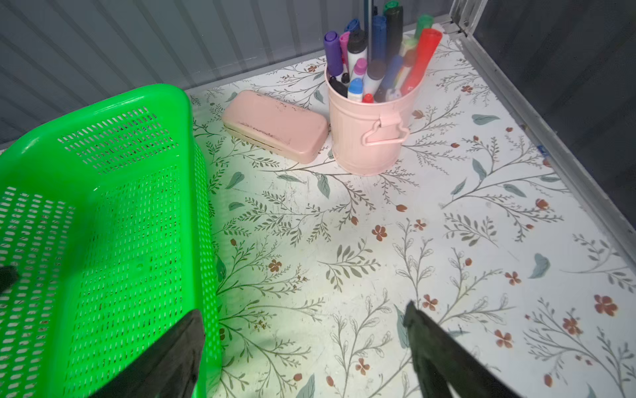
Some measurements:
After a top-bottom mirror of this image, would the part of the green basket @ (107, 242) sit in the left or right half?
left
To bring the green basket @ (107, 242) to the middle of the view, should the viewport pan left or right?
left
